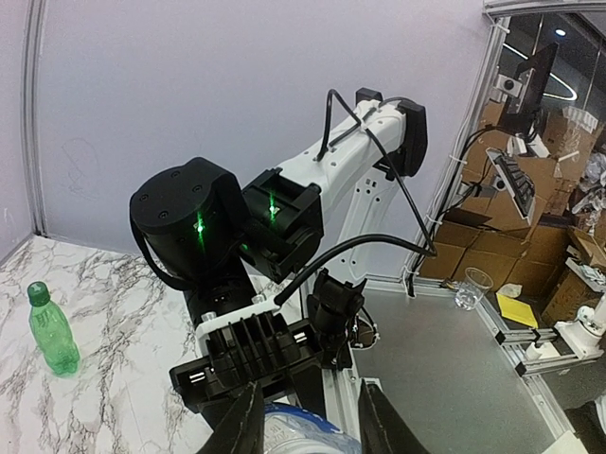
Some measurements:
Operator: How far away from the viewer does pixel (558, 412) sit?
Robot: 48.8 centimeters
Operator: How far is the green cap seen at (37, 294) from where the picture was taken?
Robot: 30.1 centimeters
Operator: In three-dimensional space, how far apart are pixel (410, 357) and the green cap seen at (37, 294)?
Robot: 64.9 centimeters
